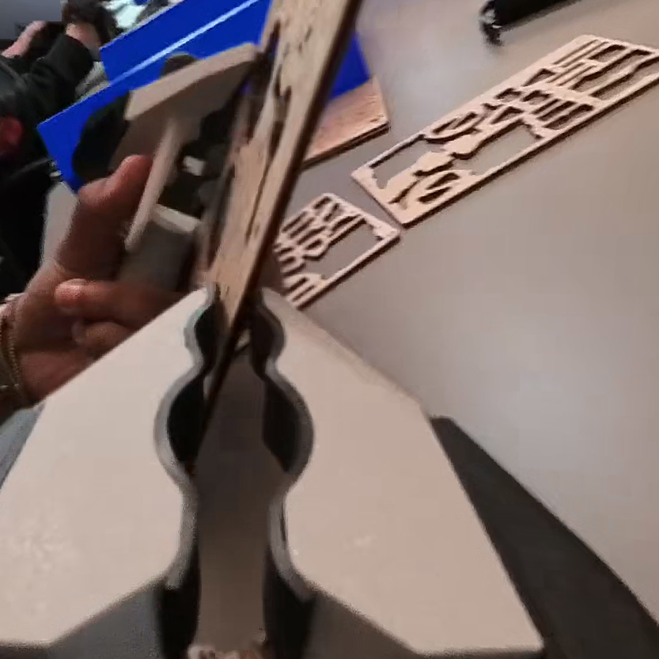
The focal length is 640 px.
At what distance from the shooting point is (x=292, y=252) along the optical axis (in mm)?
391

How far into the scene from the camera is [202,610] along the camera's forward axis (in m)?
0.232

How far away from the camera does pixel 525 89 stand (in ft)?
1.347

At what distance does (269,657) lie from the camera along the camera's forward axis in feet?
0.575

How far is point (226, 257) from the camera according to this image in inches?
6.29

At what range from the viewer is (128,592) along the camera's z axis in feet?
0.214

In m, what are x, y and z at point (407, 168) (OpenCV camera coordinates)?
(0.044, -0.099, 0.413)

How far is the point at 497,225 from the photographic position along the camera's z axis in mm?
331

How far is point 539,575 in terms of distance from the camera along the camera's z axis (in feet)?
0.244

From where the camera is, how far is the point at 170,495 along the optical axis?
0.256 feet
